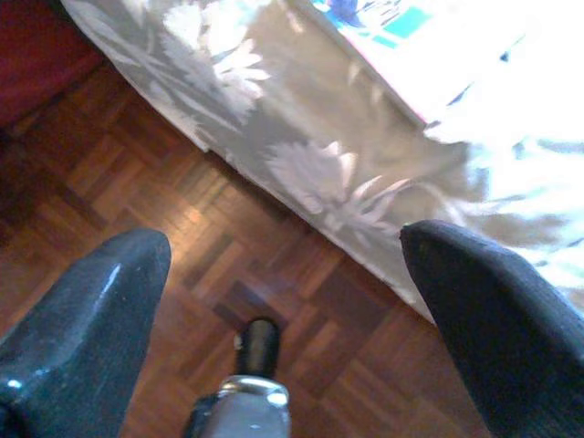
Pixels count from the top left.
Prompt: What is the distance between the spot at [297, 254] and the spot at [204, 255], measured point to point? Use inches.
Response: 7.1

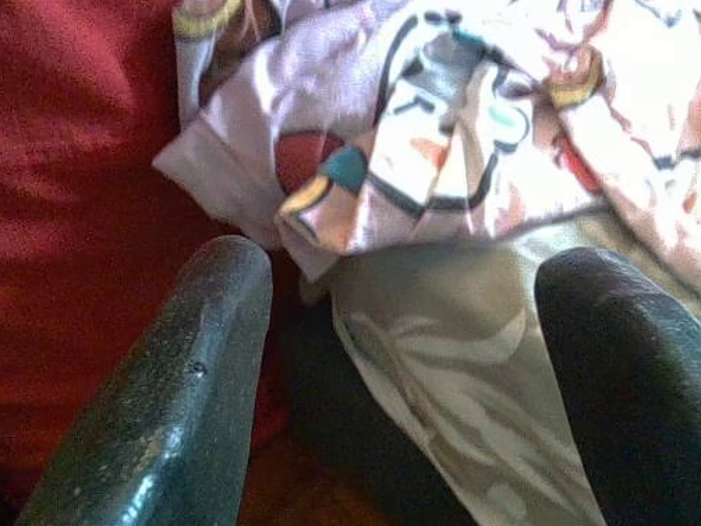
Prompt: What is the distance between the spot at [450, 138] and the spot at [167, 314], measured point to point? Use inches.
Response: 14.2

